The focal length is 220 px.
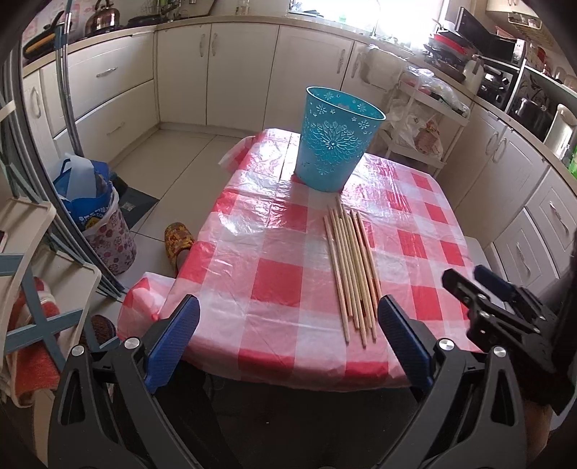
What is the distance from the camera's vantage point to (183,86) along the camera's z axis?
39.57 inches

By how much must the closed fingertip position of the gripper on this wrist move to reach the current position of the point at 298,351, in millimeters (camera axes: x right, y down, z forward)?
(12, 87, 81)

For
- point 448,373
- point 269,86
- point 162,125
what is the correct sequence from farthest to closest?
point 162,125
point 269,86
point 448,373

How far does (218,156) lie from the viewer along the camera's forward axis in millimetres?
1135

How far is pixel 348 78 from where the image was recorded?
0.89 meters

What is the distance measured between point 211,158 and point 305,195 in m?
0.92

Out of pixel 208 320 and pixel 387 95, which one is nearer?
pixel 208 320

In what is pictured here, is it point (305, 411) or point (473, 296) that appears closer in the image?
point (473, 296)

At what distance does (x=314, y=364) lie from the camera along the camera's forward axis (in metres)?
0.20

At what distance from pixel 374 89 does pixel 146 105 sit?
131.9 cm

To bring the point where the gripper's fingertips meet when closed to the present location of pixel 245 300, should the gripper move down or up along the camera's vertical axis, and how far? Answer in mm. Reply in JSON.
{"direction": "down", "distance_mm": 38}

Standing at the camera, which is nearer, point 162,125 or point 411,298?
point 411,298

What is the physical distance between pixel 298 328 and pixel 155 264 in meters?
0.66

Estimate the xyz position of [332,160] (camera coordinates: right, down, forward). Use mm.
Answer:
(72, -117, 331)

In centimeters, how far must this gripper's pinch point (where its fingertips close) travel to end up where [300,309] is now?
12.7

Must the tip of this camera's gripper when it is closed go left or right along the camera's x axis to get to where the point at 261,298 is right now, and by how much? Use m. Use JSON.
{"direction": "left", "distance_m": 0.028}

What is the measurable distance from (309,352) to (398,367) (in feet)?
0.38

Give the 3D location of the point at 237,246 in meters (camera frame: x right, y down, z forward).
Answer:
(-0.063, 0.015, 0.284)

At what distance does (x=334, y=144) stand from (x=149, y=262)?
2.358 feet

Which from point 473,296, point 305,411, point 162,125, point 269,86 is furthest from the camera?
point 162,125

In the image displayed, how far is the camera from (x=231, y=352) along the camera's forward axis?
19.9 cm

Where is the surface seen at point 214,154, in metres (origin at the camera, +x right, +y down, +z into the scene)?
(-0.402, -0.446, 1.139)

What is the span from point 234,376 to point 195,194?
2.837 feet

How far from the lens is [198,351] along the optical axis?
200 millimetres

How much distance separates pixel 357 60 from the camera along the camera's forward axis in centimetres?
79.6

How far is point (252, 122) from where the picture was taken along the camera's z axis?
118.5 centimetres

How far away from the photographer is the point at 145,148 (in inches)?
43.27
